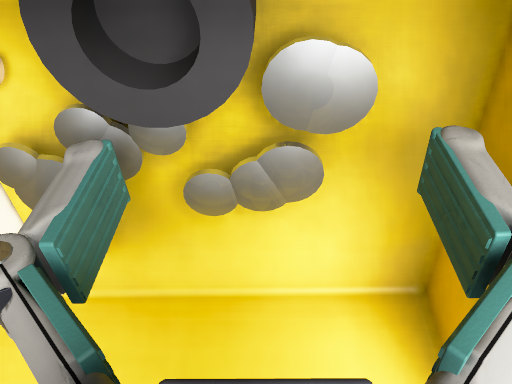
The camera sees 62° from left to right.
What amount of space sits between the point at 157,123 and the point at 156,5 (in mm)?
37

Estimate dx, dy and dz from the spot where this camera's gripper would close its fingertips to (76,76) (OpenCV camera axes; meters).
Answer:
(-0.059, -0.026, -0.006)

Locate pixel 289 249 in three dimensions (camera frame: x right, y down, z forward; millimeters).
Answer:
(17, 30, 219)

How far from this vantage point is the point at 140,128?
0.153 m

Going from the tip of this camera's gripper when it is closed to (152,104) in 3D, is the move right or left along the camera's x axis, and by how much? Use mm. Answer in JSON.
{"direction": "left", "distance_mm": 37}

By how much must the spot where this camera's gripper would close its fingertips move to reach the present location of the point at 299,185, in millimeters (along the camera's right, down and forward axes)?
(13, 7, 31)

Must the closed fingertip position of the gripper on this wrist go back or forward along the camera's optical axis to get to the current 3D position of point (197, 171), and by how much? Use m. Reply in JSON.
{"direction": "forward", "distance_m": 0.034}

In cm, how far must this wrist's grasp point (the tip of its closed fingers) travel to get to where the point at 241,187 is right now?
3.6

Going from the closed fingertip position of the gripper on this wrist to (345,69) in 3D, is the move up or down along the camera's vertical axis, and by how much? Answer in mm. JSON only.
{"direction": "up", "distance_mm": 30}

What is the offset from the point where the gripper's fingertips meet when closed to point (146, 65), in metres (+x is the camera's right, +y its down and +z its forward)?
(-0.041, -0.034, 0.007)

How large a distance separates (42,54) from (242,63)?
0.196 feet

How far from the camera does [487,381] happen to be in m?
0.074

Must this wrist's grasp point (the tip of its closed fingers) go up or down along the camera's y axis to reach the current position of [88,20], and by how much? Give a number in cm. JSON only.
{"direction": "up", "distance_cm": 4.3}

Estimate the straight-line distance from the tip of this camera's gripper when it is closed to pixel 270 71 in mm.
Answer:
30

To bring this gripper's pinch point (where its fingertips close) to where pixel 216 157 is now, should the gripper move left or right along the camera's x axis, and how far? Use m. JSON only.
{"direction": "left", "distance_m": 0.021}

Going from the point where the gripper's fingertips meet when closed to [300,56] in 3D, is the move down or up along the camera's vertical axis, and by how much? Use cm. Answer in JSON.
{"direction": "up", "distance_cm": 3.4}

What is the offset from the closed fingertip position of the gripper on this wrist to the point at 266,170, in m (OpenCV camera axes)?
(0.000, 0.001, 0.028)

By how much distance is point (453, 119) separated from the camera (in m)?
0.167

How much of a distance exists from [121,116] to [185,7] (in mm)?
40

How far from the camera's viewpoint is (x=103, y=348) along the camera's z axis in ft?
0.725
